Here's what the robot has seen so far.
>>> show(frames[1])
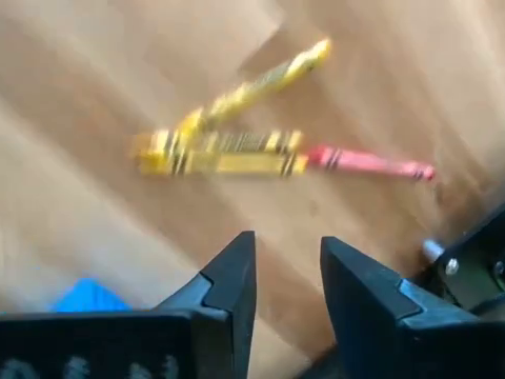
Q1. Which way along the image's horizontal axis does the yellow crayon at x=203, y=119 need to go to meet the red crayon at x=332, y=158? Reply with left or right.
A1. right

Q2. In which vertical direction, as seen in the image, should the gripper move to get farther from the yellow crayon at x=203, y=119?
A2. down

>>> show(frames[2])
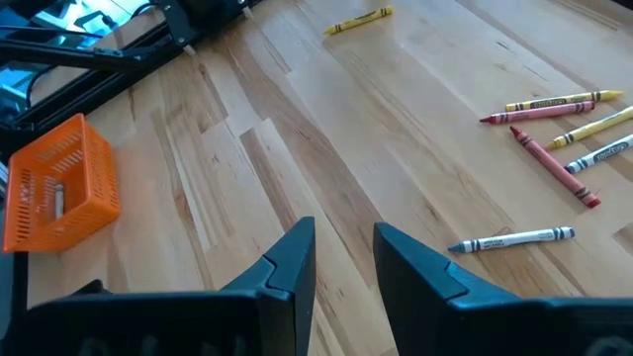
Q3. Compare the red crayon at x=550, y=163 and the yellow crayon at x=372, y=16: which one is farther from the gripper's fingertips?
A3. the yellow crayon

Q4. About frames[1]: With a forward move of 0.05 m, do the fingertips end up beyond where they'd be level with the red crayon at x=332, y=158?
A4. no

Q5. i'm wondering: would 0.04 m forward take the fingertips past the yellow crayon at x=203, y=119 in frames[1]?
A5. no

